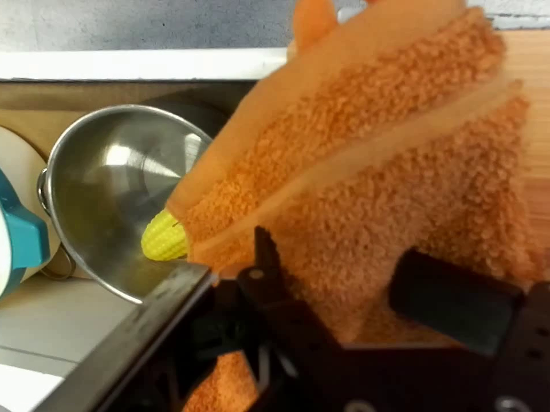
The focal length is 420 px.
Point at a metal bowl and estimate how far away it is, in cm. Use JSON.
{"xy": [126, 152], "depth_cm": 26.3}
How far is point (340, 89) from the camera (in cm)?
12.7
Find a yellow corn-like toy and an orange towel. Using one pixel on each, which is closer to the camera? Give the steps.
Yellow corn-like toy: at (164, 245), depth ≈ 26.5 cm
Orange towel: at (362, 158), depth ≈ 12.8 cm
Compare the depths: 12.8 < 26.5
Closer: orange towel
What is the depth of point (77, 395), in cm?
7.6
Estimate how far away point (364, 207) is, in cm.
12.9
